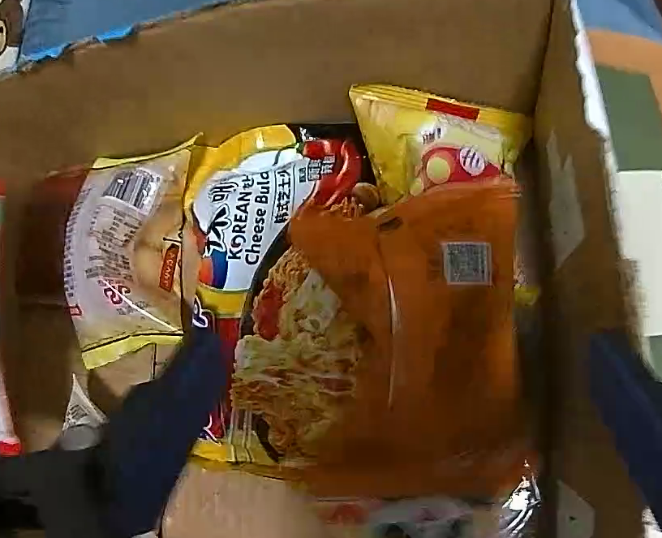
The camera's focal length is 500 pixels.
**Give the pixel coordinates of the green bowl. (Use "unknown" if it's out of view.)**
unknown

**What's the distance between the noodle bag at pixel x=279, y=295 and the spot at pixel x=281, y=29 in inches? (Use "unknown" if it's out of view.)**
3.9 in

